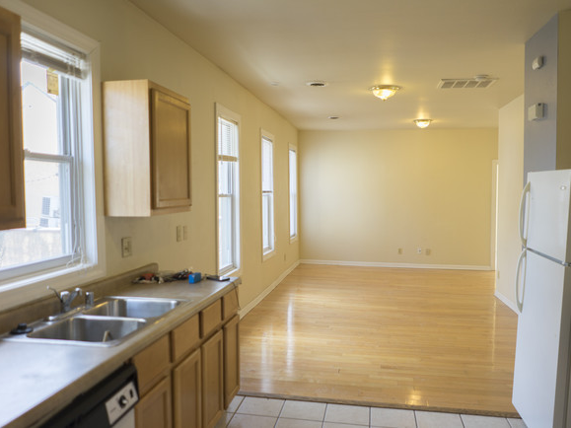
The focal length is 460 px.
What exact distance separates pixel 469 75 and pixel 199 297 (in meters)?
3.68

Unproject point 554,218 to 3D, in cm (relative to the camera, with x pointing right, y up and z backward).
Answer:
(146, -2, -247)

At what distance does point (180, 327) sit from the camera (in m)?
2.19

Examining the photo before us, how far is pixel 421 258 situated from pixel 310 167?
2.81 metres

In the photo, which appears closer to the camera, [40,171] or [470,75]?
[40,171]

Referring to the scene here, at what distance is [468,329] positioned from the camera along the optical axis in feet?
16.2

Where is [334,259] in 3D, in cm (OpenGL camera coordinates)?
(98, -91, -910)

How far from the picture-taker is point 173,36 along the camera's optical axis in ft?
11.4

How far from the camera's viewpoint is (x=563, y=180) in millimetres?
2382

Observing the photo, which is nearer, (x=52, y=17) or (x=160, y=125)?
(x=52, y=17)

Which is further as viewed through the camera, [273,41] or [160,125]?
[273,41]

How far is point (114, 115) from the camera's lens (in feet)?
8.36

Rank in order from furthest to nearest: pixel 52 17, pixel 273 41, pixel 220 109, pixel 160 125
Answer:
pixel 220 109, pixel 273 41, pixel 160 125, pixel 52 17

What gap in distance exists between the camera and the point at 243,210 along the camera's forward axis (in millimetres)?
5297

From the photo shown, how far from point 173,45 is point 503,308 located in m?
5.01

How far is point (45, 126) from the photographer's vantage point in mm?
2281

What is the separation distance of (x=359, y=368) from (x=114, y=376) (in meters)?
2.61

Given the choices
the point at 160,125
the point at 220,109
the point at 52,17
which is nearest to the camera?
the point at 52,17

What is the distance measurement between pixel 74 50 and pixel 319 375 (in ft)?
9.39

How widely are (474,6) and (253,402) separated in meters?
3.03

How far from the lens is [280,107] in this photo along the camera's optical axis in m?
6.58

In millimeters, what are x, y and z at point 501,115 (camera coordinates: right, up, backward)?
(3041, 1382, -6399)

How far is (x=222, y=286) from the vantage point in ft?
9.14
